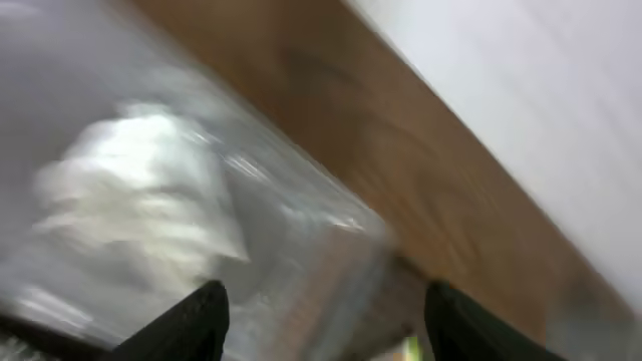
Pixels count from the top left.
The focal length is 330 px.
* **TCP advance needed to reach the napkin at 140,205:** 146 mm.
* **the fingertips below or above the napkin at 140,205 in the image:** Below.
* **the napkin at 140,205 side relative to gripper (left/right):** Left.
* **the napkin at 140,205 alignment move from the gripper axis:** 141 mm left; 55 mm down.
